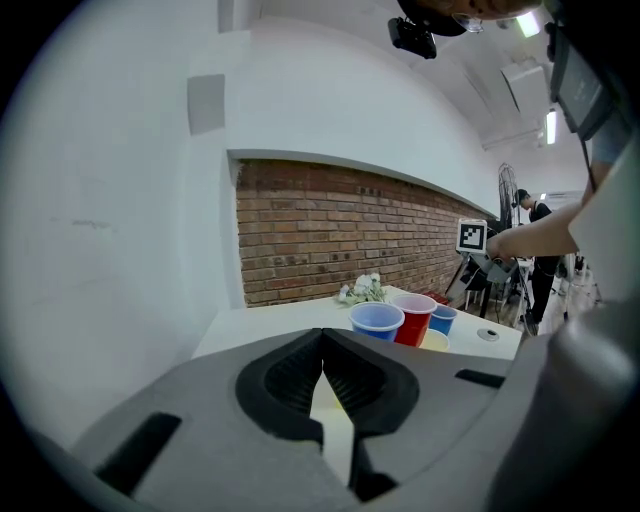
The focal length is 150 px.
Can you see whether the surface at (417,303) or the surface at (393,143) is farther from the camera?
surface at (393,143)
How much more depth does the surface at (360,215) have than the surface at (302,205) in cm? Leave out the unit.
12.8
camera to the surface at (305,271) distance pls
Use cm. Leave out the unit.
81.3
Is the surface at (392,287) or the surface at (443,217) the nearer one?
surface at (392,287)
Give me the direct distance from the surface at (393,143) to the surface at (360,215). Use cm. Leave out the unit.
52.1
